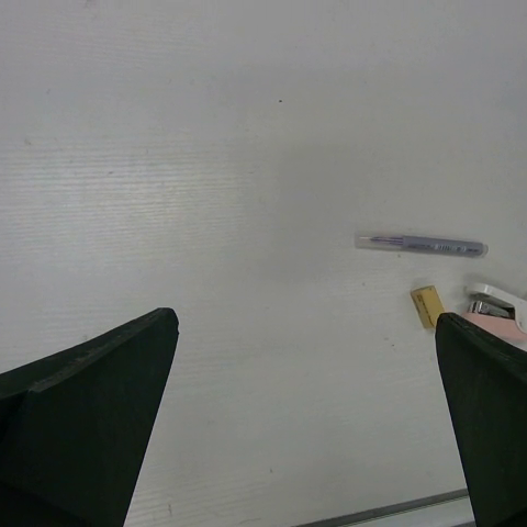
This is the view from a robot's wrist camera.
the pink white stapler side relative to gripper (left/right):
right
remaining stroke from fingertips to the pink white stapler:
11.0 cm
